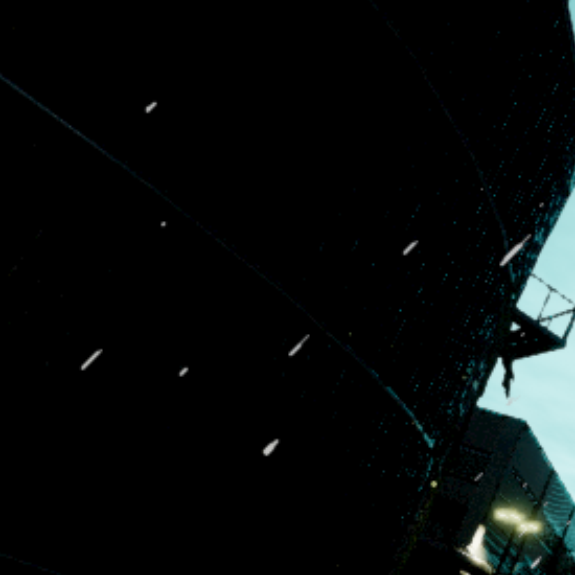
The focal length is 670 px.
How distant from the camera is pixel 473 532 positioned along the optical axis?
107 feet

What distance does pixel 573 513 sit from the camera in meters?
44.8

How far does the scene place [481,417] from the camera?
119 feet

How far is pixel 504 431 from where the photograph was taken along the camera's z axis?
34767 millimetres

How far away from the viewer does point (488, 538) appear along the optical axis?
112ft

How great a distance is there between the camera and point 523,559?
39097 millimetres
